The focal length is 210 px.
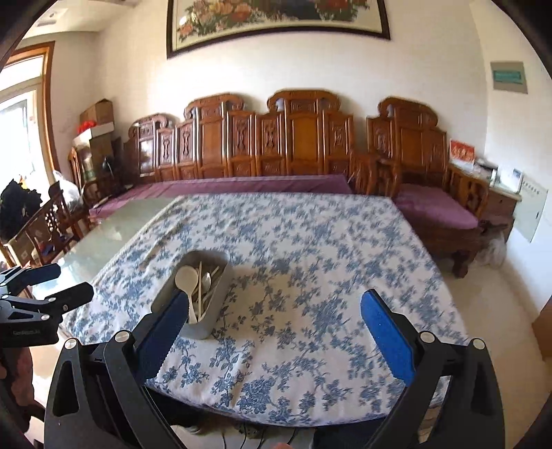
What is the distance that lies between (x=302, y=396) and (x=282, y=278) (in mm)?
274

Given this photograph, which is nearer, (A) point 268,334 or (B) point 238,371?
(B) point 238,371

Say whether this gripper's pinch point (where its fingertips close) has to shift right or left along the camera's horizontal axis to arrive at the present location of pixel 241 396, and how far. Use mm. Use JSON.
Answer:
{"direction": "left", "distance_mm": 53}

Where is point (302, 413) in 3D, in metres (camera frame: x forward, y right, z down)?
(0.227, 0.040, 0.264)

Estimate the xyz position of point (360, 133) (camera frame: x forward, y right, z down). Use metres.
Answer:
(1.365, 0.639, -0.743)

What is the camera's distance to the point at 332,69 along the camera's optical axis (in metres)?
1.168

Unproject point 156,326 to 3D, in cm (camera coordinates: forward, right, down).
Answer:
(7.7, -5.2, 4.1)

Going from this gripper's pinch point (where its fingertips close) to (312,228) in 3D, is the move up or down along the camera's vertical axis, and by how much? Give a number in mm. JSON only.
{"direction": "up", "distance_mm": 50}

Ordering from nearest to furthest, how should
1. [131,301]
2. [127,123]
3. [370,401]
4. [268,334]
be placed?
1. [370,401]
2. [268,334]
3. [131,301]
4. [127,123]

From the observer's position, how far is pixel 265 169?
1.516m

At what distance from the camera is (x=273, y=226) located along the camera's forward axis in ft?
2.247

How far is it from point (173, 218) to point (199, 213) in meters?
0.110

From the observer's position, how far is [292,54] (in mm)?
1152

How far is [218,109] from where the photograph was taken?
4.637 ft

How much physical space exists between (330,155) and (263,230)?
101.1cm

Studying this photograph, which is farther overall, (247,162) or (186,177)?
(186,177)

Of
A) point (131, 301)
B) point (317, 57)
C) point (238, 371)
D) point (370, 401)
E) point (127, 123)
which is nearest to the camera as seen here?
point (370, 401)

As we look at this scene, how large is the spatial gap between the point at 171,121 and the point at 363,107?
1595mm

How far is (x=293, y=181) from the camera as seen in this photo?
138.3cm

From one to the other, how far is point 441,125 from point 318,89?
1.043 metres

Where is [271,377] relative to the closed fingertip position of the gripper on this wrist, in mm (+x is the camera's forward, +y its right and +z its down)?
(155, -7, 195)

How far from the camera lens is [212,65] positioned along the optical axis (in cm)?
125.8

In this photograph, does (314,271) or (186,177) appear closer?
(314,271)

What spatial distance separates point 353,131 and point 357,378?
1.482 meters

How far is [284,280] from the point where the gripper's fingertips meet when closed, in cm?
35.5

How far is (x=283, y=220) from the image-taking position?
2.353ft

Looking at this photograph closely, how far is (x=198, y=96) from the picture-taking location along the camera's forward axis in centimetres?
140.7
